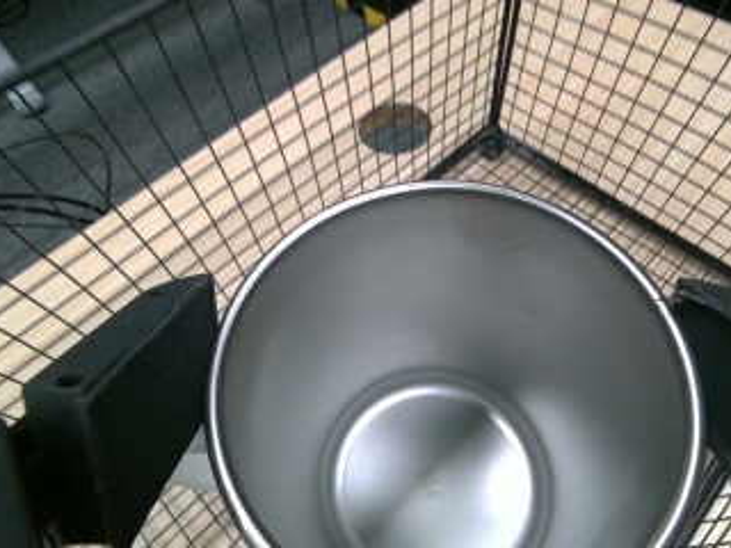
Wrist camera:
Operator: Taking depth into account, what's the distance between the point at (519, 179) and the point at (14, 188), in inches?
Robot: It comes to 52.0 inches.
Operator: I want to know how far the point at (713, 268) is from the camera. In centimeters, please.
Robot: Roughly 25.1 centimeters from the viewpoint.
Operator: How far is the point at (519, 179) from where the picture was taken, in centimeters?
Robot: About 29.8 centimeters.
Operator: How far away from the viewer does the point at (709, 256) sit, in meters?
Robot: 0.254 meters, roughly.
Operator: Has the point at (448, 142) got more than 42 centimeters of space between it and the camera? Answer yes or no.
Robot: no
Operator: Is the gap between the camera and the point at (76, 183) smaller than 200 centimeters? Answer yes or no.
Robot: yes
